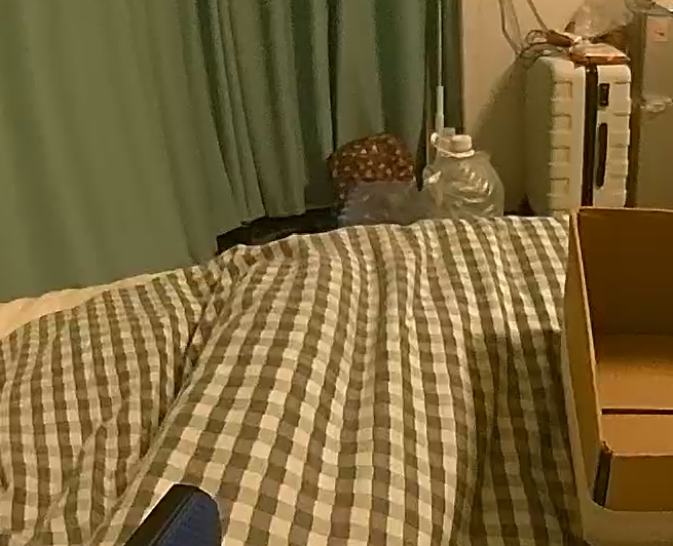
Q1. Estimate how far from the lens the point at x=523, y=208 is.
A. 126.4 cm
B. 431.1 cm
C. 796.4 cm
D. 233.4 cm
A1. D.

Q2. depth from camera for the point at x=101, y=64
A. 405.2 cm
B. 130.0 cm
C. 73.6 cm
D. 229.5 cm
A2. B.

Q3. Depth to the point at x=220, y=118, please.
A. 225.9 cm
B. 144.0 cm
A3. A.

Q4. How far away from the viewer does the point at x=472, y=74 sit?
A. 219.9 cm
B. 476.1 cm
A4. A.

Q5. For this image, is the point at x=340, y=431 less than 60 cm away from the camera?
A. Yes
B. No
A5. A.

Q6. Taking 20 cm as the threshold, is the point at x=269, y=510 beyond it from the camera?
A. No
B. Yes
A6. B.

